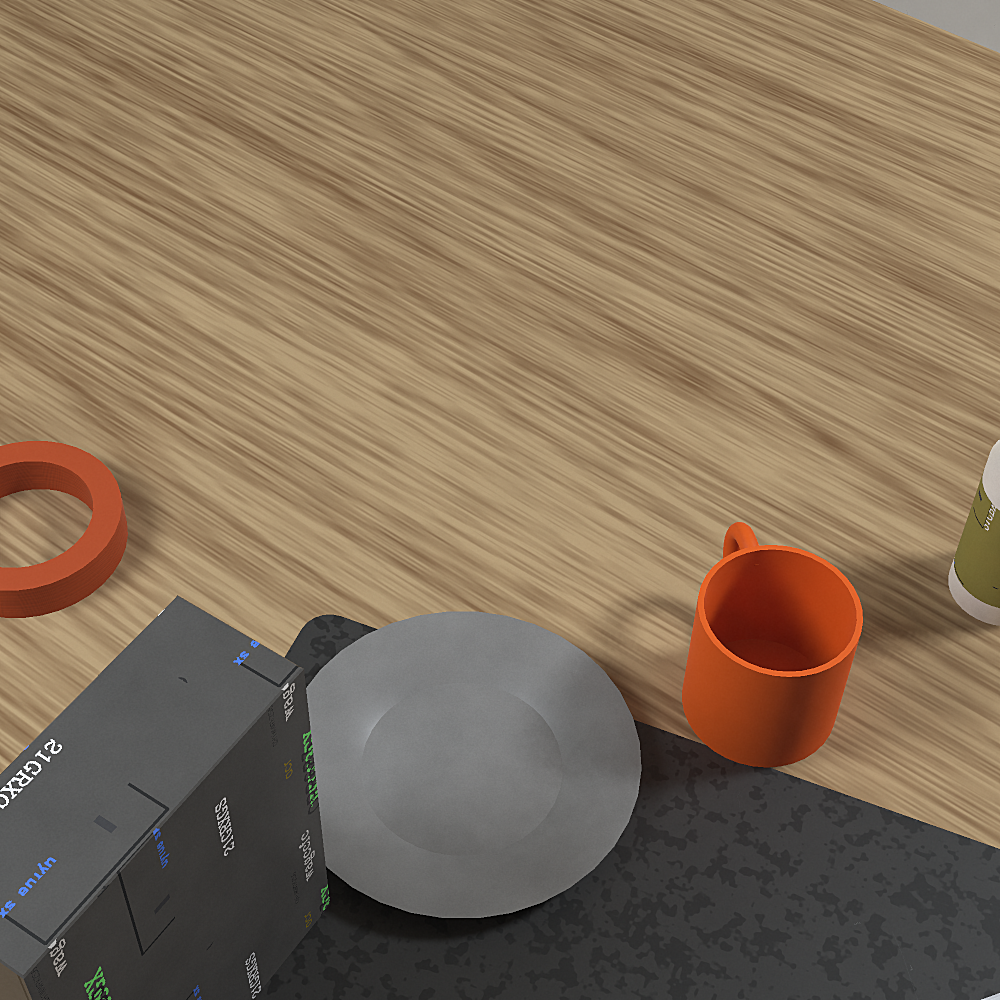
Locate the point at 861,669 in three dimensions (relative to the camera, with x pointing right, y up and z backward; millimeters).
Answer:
(192, -90, -946)

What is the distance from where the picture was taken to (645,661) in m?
0.947

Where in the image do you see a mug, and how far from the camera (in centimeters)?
[775, 632], 94.5 centimeters

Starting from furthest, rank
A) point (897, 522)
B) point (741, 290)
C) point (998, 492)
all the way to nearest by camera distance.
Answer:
point (741, 290)
point (897, 522)
point (998, 492)

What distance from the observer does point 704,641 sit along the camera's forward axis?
0.865m

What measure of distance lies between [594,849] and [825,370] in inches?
14.67

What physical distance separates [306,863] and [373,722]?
0.126 meters

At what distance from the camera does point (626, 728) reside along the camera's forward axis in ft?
2.958

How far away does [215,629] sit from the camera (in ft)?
2.337

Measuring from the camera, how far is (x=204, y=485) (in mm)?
1020

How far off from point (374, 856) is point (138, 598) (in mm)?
211

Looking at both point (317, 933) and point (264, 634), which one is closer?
point (317, 933)

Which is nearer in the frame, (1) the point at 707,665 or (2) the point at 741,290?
(1) the point at 707,665

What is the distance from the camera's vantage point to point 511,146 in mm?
1225

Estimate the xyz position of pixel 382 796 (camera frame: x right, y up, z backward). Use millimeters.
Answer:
(-58, -147, -885)

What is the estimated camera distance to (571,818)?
0.872 meters

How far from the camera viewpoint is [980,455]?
3.436 ft

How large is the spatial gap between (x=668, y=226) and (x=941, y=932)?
51.4 cm
